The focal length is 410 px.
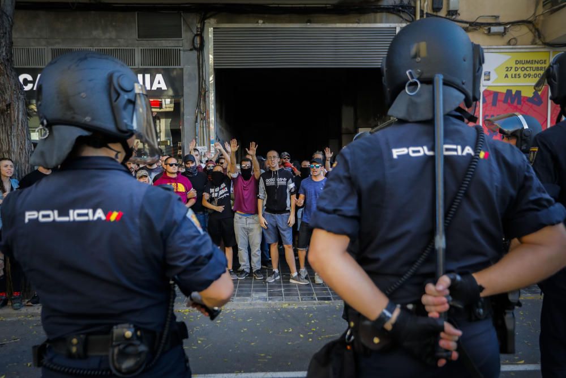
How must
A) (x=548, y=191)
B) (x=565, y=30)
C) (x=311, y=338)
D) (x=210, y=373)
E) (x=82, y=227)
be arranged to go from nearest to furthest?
1. (x=82, y=227)
2. (x=548, y=191)
3. (x=210, y=373)
4. (x=311, y=338)
5. (x=565, y=30)

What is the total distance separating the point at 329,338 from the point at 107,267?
349 centimetres

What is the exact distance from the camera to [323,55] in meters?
10.2

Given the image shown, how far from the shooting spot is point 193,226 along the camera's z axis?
1655 mm

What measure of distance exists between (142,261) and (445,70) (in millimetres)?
1414

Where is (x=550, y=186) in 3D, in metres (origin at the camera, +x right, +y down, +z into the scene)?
(1.61, -0.01, 2.45)

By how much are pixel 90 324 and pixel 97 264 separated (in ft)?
0.80

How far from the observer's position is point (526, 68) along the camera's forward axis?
10.2 m

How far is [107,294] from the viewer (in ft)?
5.05

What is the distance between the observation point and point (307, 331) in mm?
4738

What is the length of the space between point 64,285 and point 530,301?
6.00 metres

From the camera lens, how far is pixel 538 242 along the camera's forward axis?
64.2 inches

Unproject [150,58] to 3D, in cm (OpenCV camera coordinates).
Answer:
(-323, -319, 992)

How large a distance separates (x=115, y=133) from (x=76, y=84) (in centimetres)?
24

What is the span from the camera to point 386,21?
10242 mm

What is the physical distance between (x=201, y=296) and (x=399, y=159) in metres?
0.97

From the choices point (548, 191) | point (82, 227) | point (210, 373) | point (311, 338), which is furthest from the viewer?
point (311, 338)

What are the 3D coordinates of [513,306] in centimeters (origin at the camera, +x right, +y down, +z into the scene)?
(98, 50, 173)

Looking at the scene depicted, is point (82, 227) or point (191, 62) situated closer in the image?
point (82, 227)

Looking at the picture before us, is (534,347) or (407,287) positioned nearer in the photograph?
(407,287)

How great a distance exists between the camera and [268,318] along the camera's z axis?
17.1 ft

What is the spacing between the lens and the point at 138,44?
32.5 ft
